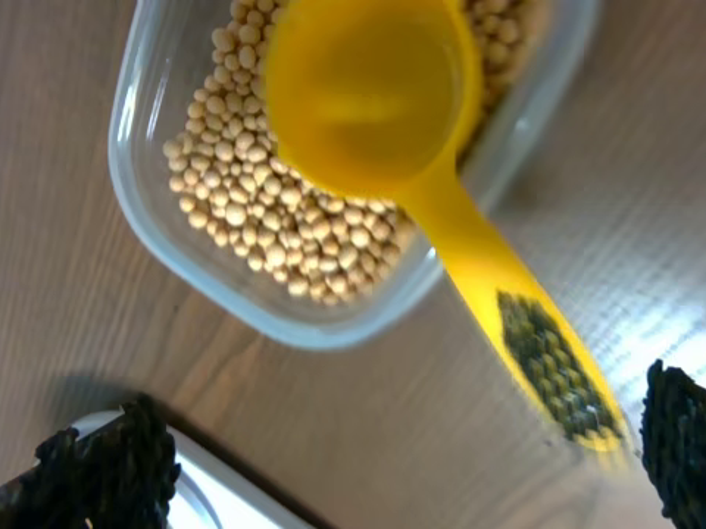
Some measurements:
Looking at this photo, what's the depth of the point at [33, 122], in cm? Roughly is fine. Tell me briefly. The z-distance from the camera to the point at [33, 122] is 27 centimeters.
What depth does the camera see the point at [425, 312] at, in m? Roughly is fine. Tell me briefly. The range from the camera to the point at [425, 312] is 0.23 meters.
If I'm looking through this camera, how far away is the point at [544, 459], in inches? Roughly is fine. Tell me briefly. The range from the camera to the point at [544, 459] is 9 inches.
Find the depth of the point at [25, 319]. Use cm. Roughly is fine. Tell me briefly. The point at [25, 319] sits 33 centimeters from the camera.
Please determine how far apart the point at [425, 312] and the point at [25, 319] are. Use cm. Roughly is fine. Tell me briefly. Between the point at [425, 312] and the point at [25, 319], the distance is 27 centimeters.
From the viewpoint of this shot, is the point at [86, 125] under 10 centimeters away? no
